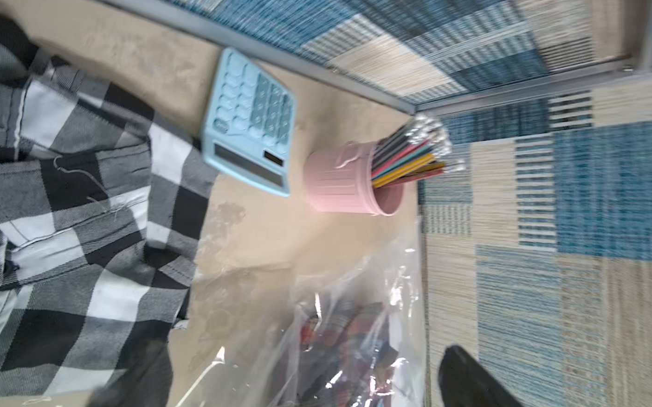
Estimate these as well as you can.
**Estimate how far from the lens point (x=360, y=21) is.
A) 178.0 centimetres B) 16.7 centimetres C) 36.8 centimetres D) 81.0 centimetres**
C)

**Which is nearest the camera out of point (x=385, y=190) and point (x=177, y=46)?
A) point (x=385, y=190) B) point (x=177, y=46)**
B)

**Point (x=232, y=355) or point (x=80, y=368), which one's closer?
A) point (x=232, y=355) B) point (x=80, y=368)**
B)

